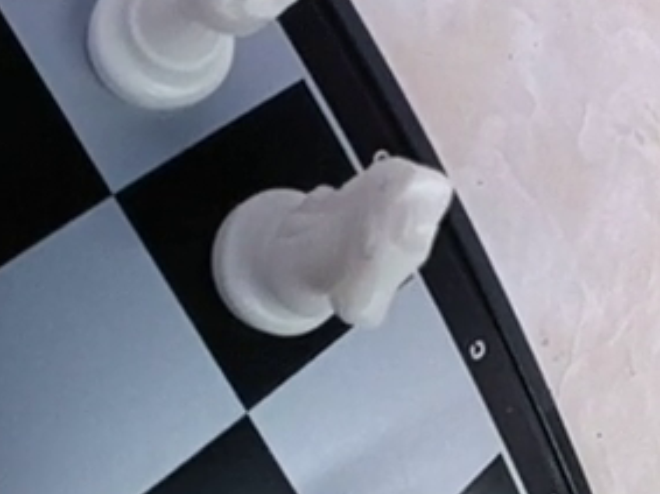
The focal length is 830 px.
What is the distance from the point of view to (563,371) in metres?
0.16

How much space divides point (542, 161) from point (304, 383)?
3.03 inches

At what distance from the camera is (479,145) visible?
149 mm

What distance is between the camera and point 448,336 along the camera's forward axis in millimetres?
120

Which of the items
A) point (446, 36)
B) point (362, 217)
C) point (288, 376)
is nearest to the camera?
point (362, 217)

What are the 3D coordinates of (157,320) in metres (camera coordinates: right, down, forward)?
(-0.020, 0.009, 0.095)

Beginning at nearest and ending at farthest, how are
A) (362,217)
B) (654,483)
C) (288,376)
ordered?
(362,217), (288,376), (654,483)

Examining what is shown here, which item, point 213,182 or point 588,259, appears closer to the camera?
point 213,182

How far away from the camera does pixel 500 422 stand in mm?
124

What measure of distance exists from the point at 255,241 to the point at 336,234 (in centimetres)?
1.3

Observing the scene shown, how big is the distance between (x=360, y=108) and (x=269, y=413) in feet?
0.14

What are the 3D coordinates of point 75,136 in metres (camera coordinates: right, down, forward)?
(-0.029, -0.013, 0.092)

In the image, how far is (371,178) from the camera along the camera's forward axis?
0.279ft

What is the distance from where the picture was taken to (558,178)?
16.0 cm

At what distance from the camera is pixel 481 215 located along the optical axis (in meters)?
0.15

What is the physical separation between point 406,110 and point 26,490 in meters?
0.07

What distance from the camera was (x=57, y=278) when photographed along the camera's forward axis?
0.292ft

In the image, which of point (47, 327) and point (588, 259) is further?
point (588, 259)

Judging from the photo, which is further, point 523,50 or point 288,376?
point 523,50

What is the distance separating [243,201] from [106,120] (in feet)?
0.07

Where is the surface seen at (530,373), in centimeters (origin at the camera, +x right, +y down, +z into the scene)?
(3.2, 2.0, 12.9)

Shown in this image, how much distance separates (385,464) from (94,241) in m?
0.05

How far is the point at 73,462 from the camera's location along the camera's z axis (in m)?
0.09
